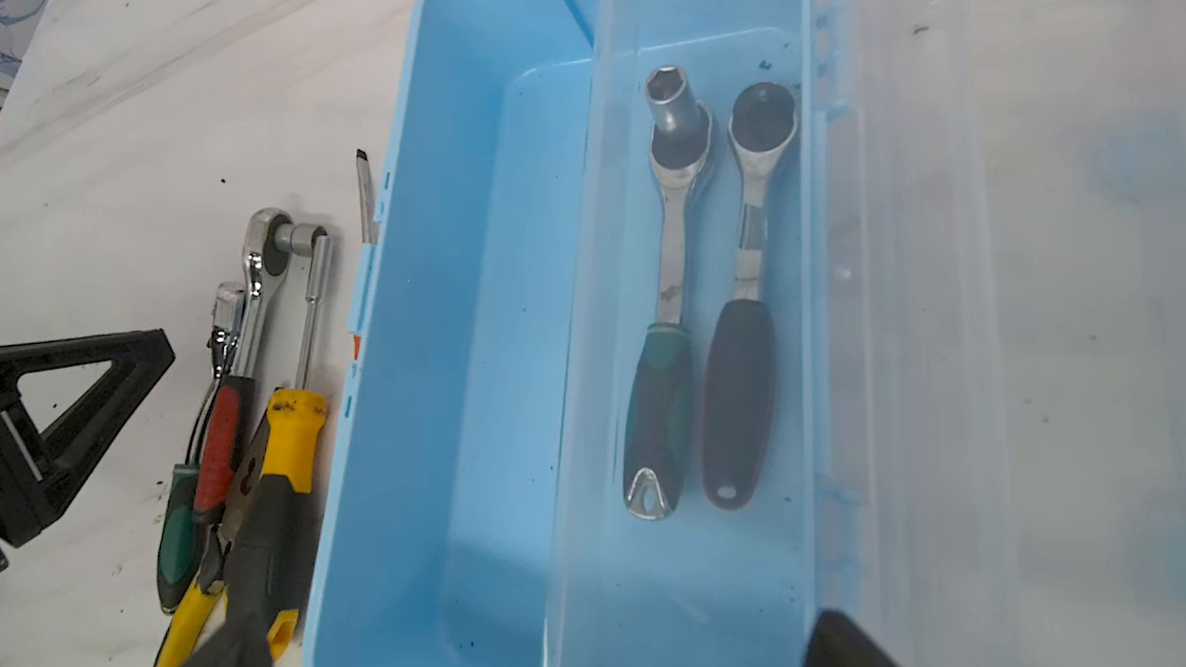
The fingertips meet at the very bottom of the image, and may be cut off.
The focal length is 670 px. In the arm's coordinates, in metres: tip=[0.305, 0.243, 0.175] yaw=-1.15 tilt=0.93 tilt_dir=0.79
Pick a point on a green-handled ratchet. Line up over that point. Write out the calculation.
Green-handled ratchet: pixel (664, 287)
Spot straight below the gripper: (728, 596)
Offset right in the image ≈ -0.010 m
Offset up in the image ≈ 0.102 m
Image right, in the arm's axes = (cos(yaw), sin(yaw)) = (cos(-1.15), sin(-1.15)) = (0.408, -0.913)
Image up, in the arm's axes = (-sin(yaw), cos(yaw)) = (0.913, 0.408)
Move = offset right · image right + offset up · image up = -0.010 · (0.408, -0.913) + 0.102 · (0.913, 0.408) = (0.089, 0.051) m
New position = tip + move = (0.305, 0.243) + (0.089, 0.051) = (0.394, 0.294) m
Length of the move = √(0.089² + 0.051²) = 0.103 m
Already lined up (within 0.02 m)? 0.103 ≥ 0.02, so no
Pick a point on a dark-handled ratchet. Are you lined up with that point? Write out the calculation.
Dark-handled ratchet: pixel (741, 287)
Spot straight below the gripper: (728, 596)
Offset right in the image ≈ 0.018 m
Offset up in the image ≈ 0.097 m
Image right, in the arm's axes = (cos(yaw), sin(yaw)) = (cos(-1.15), sin(-1.15)) = (0.408, -0.913)
Image up, in the arm's axes = (-sin(yaw), cos(yaw)) = (0.913, 0.408)
Move = offset right · image right + offset up · image up = 0.018 · (0.408, -0.913) + 0.097 · (0.913, 0.408) = (0.096, 0.023) m
New position = tip + move = (0.305, 0.243) + (0.096, 0.023) = (0.401, 0.266) m
Length of the move = √(0.096² + 0.023²) = 0.099 m
Lined up (within 0.02 m)? 0.099 ≥ 0.02, so no
